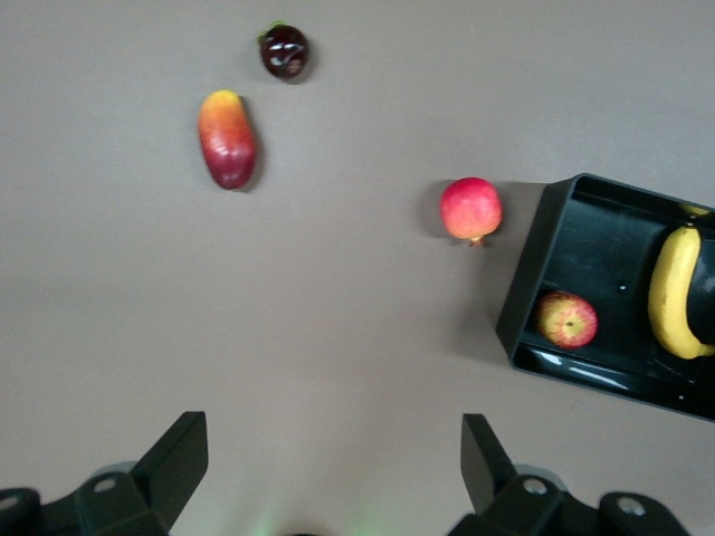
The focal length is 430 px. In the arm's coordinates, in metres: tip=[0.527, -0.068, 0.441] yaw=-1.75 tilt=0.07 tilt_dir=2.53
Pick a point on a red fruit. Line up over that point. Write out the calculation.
Red fruit: pixel (470, 207)
Where the gripper would land: (363, 267)
Offset right in the picture ≈ 0.132 m
Offset up in the picture ≈ 0.081 m
Picture right, in the arm's axes = (cos(yaw), sin(yaw)) = (cos(-1.75), sin(-1.75)) = (-0.178, -0.984)
Picture up, in the arm's axes = (-sin(yaw), cos(yaw)) = (0.984, -0.178)
Move = offset right × picture right + offset up × picture up = 0.132 × (-0.178, -0.984) + 0.081 × (0.984, -0.178) = (0.056, -0.144) m
Goal = tip + move = (0.527, -0.068) + (0.056, -0.144) = (0.583, -0.212) m
Length of the move = √(0.056² + (-0.144)²) = 0.155 m
Lined up before moving (within 0.02 m)? 0.155 ≥ 0.02, so no
